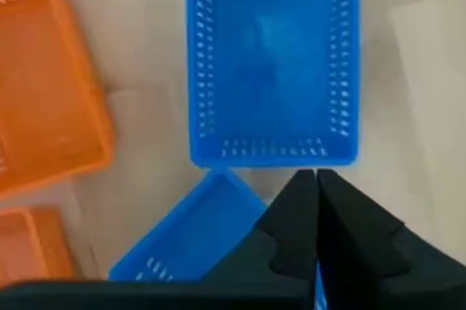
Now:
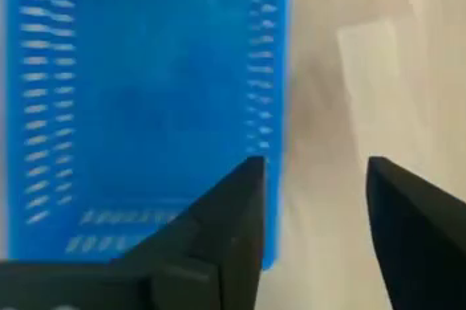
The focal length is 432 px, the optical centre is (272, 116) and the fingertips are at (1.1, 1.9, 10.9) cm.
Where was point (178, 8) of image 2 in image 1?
[281, 2]
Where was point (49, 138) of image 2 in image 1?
[206, 96]
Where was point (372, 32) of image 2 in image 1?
[417, 10]
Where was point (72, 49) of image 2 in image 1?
[213, 37]
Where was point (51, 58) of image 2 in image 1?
[205, 44]
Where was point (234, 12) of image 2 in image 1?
[318, 2]
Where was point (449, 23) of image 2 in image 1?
out of view
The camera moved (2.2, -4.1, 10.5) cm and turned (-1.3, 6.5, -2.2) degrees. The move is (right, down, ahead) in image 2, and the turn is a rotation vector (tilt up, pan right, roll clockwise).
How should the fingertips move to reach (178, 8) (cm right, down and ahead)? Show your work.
Same point in image 1: (281, 2)
Lens distortion: small
With the camera's turn undone = (281, 2) rotated by (1.3, -6.5, 2.2) degrees = (236, -9)
Parallax in x = 236 − 178 = 58 px
Pixels from centre = 236 − 272 = -36 px
Depth = (focal length × move right − pixels from centre × move ahead) ÷ parallax = (432 × 2.2 − (-36) × 10.5) ÷ 58 = (950.4 − (-378)) ÷ 58 = 1328.4 ÷ 58 = 22.9 cm
Right of the camera = (x − centre x) × depth ÷ focal length = (178 − 272) × 22.9 ÷ 432 = -5.0 cm
Down from the camera = (y − centre y) × depth ÷ focal length = (8 − 116) × 22.9 ÷ 432 = -5.7 cm
From the fingertips = (right, down, depth) − fingertips = (-5.0, -5.7, 22.9) − (1.1, 1.9, 10.9) = (-6.1, -7.6, 12.0) cm
Between the fingers? no
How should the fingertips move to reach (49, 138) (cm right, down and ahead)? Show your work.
Same point in image 1: (206, 96)
Lens distortion: small
With the camera's turn undone = (206, 96) rotated by (1.3, -6.5, 2.2) degrees = (156, 82)
Parallax in x = 156 − 49 = 107 px
Pixels from centre = 156 − 272 = -116 px
Depth = (focal length × move right − pixels from centre × move ahead) ÷ parallax = (432 × 2.2 − (-116) × 10.5) ÷ 107 = (950.4 − (-1218)) ÷ 107 = 2168.4 ÷ 107 = 20.3 cm
Right of the camera = (x − centre x) × depth ÷ focal length = (49 − 272) × 20.3 ÷ 432 = -10.5 cm
Down from the camera = (y − centre y) × depth ÷ focal length = (138 − 116) × 20.3 ÷ 432 = 1.0 cm
From the fingertips = (right, down, depth) − fingertips = (-10.5, 1.0, 20.3) − (1.1, 1.9, 10.9) = (-11.6, -0.9, 9.4) cm
Between the fingers? no
